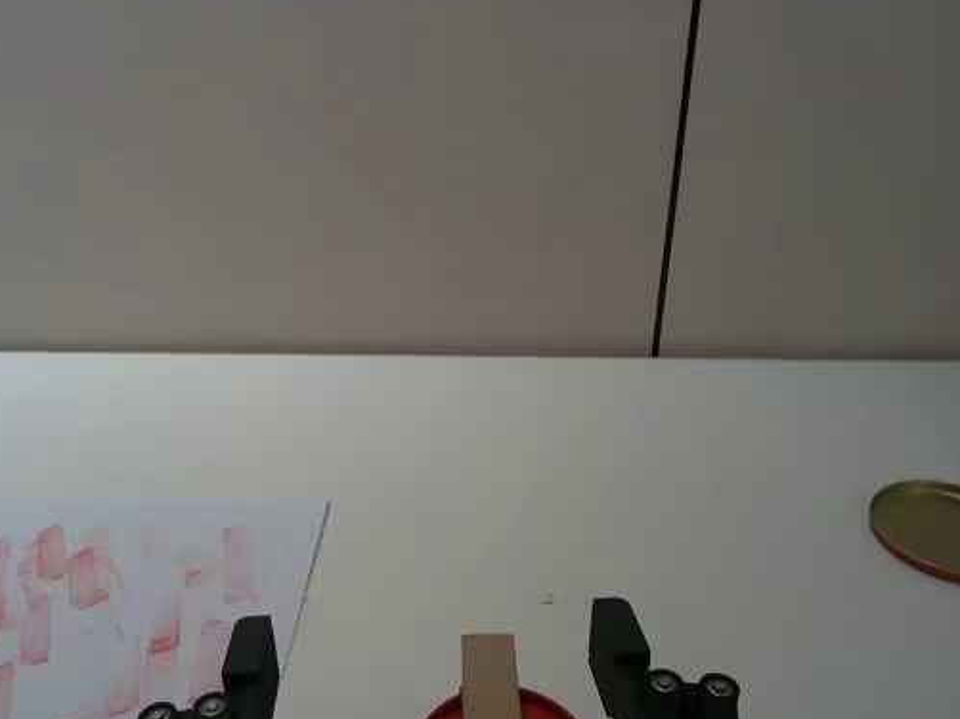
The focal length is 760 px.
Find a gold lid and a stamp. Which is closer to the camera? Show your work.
Gold lid: pixel (951, 532), depth ≈ 33.2 cm
Stamp: pixel (488, 704), depth ≈ 23.9 cm
Depths: 23.9 < 33.2
Closer: stamp
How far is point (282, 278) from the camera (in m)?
0.47
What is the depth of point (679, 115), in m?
0.38
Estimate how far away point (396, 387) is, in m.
0.45
